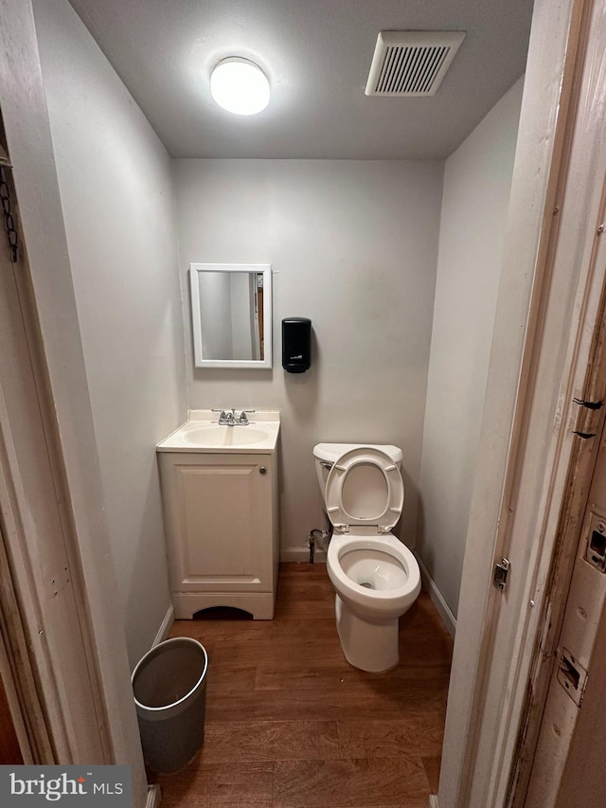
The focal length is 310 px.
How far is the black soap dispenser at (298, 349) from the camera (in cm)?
171.4
